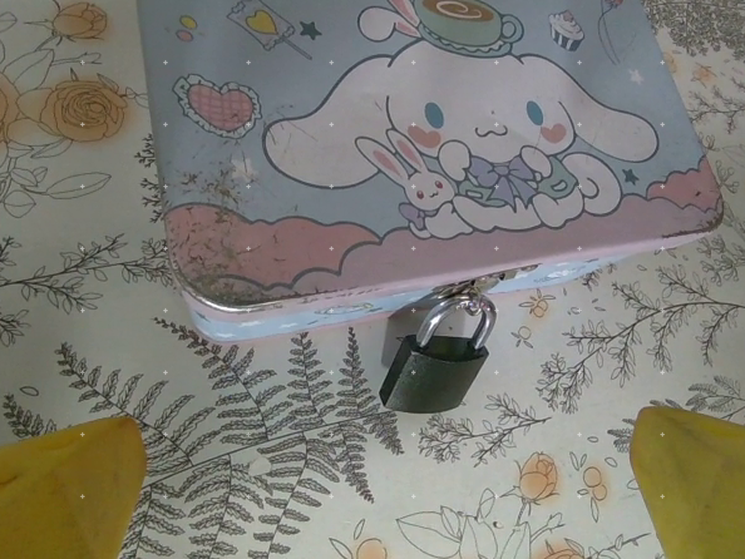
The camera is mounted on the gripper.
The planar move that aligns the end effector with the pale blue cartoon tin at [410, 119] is 0.7 cm right and 4.8 cm up.
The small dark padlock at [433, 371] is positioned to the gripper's right.
